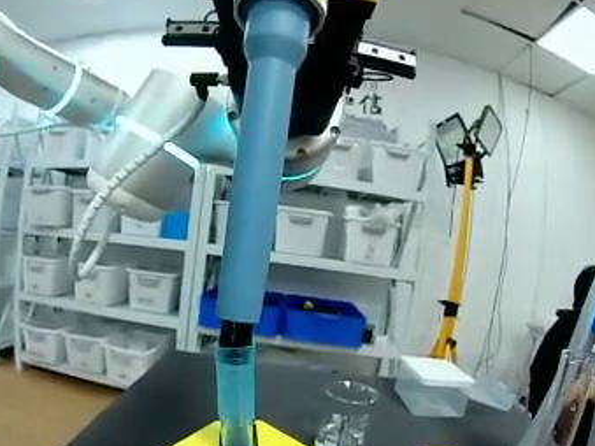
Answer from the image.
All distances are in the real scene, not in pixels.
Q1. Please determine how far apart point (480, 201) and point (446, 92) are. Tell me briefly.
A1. roughly 0.83 metres

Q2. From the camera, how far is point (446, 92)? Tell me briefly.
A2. Estimated at 2.53 metres.

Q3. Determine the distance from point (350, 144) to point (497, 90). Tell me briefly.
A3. Roughly 1.62 metres.

